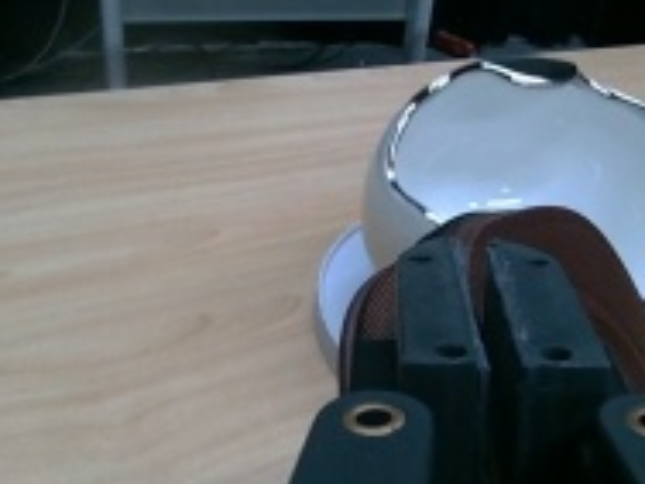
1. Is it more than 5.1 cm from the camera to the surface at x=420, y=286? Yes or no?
yes
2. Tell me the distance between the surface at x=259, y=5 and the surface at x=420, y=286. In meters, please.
approx. 1.795 m
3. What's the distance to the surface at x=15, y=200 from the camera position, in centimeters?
approx. 39.7 cm
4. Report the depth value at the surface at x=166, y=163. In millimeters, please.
approx. 440 mm
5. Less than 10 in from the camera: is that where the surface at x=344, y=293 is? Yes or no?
no
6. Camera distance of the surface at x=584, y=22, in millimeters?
approx. 2194 mm
